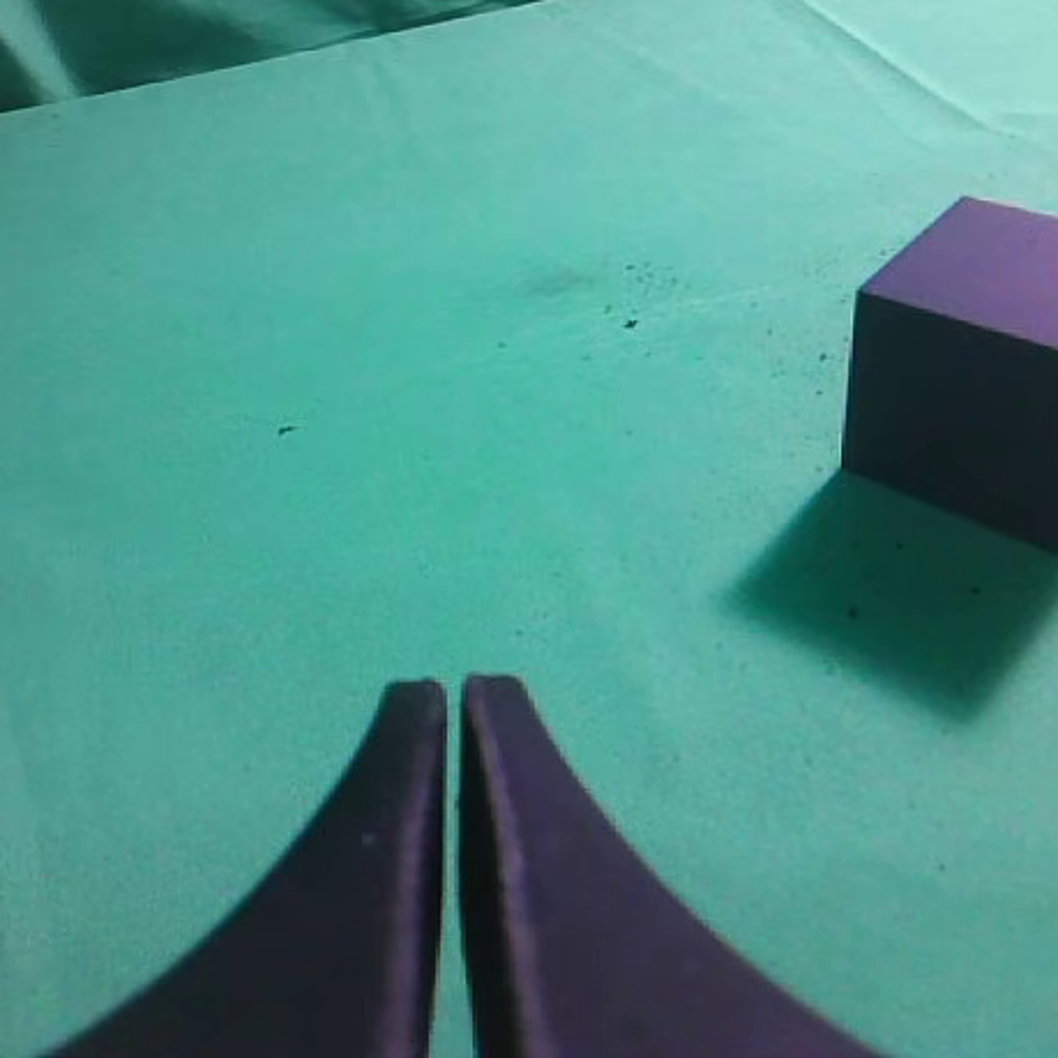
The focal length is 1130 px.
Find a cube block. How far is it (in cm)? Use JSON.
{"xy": [1003, 367], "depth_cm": 27.0}
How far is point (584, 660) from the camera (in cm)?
28.8
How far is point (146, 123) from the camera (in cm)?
61.1
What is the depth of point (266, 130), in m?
0.578
